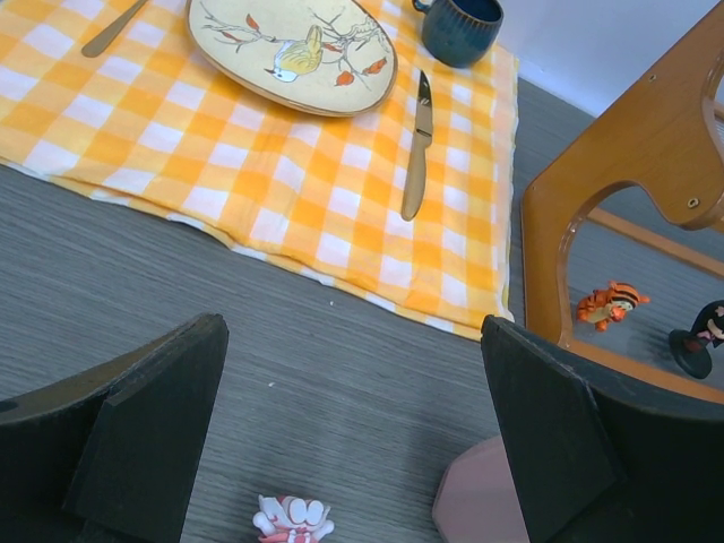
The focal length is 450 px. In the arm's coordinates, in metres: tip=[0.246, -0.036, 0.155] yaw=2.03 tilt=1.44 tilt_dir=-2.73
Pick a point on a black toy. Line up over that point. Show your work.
Black toy: pixel (687, 345)
Spot straight below the gripper: (270, 423)
Gap right in the picture ≈ 0.359 m
Gap up in the picture ≈ 0.089 m
Picture right, in the arm's axes = (cos(yaw), sin(yaw)) = (cos(2.03), sin(2.03)) = (-0.443, 0.896)
Picture up, in the arm's axes = (-sin(yaw), cos(yaw)) = (-0.896, -0.443)
Move = gap right × picture right + gap up × picture up = 0.359 × (-0.443, 0.896) + 0.089 × (-0.896, -0.443) = (-0.239, 0.282) m
Goal = tip + move = (0.246, -0.036) + (-0.239, 0.282) = (0.007, 0.246) m
Distance to move = √((-0.239)² + 0.282²) = 0.370 m
Lined up before moving (within 0.02 m)? 0.370 ≥ 0.02, so no
